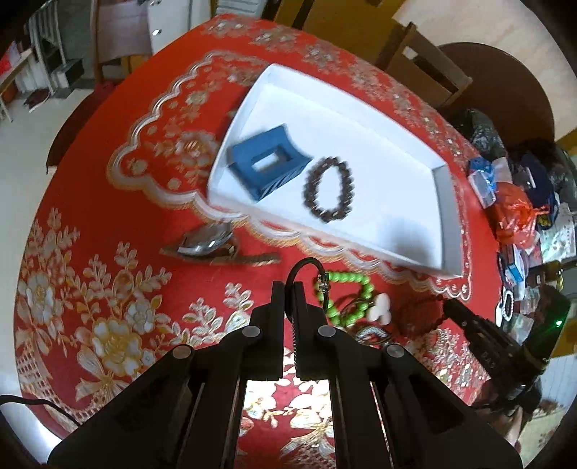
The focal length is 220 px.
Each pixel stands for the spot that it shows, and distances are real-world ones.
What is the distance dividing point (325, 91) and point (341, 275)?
239 millimetres

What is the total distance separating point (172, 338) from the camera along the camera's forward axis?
0.147m

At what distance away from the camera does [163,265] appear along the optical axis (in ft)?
0.527

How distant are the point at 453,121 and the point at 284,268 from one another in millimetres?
992

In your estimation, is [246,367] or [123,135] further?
[123,135]

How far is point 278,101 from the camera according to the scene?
0.813 feet

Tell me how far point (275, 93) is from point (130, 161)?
19.8cm

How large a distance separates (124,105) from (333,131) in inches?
10.68

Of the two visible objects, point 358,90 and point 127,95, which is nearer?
point 127,95

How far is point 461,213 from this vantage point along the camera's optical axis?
34.2 centimetres

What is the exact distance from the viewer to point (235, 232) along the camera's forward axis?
18.8 centimetres

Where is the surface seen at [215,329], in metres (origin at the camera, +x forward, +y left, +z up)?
(0.161, 0.056, -0.075)

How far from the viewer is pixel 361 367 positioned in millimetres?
60

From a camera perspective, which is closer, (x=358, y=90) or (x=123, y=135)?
(x=123, y=135)

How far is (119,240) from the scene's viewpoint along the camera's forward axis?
0.497 ft

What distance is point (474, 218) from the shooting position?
1.197ft

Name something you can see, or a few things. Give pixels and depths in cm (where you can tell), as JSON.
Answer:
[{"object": "silver watch", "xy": [207, 242], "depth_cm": 15.2}, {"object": "white tray", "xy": [441, 216], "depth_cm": 30.0}, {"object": "white charm", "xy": [380, 308], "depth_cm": 20.5}, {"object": "dark bead bracelet", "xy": [329, 189]}, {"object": "green bead bracelet", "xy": [348, 288]}, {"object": "thin black cord bracelet", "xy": [308, 266]}]

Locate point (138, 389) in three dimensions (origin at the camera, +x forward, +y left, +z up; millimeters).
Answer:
(45, 45, -47)
